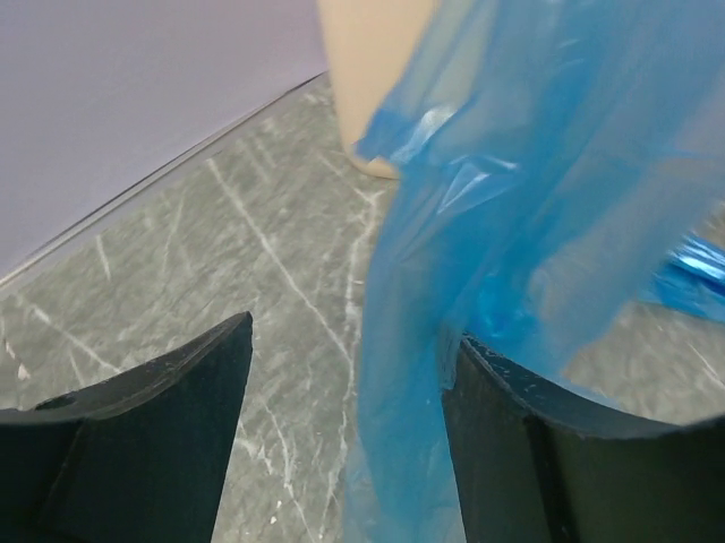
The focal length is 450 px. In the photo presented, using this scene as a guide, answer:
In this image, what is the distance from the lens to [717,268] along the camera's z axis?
1.280 feet

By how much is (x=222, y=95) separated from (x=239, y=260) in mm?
237

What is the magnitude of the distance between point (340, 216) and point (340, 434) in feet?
0.730

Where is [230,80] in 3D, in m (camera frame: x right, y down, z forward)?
(-0.160, -0.238, 0.542)

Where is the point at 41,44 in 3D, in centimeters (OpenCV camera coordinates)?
(-27.6, -19.9, 37.9)

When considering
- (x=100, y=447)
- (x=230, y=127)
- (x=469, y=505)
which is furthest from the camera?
(x=230, y=127)

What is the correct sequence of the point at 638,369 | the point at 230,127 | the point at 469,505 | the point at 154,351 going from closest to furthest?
the point at 469,505 < the point at 638,369 < the point at 154,351 < the point at 230,127

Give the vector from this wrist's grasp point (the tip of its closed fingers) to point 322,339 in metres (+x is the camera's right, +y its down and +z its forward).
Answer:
(-0.028, 0.040, 0.240)

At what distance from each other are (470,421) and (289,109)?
0.546 metres

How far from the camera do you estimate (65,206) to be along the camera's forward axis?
47.7 cm

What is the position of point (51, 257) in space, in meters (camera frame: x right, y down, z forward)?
(-0.324, -0.018, 0.459)

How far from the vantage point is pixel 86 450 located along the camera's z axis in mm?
61

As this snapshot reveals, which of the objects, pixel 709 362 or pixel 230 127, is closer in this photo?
pixel 709 362

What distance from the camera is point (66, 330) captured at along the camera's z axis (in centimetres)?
40.8

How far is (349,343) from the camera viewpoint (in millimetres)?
386

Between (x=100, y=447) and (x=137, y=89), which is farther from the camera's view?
(x=137, y=89)

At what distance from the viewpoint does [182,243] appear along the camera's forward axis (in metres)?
0.459

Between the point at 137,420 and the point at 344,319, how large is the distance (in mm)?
326

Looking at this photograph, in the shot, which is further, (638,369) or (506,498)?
(638,369)

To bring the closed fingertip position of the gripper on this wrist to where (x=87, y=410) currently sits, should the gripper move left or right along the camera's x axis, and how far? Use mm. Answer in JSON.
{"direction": "left", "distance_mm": 39}

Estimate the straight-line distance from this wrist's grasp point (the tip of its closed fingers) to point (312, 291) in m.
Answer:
0.272

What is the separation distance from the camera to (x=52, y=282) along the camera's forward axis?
440mm

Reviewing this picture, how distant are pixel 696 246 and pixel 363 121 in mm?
330

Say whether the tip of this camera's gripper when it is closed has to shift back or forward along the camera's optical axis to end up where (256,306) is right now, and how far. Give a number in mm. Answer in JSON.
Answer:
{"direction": "forward", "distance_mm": 262}

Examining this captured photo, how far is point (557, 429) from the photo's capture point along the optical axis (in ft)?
0.199

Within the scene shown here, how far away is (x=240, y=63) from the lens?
0.537 metres

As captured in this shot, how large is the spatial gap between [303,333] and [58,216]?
31.2cm
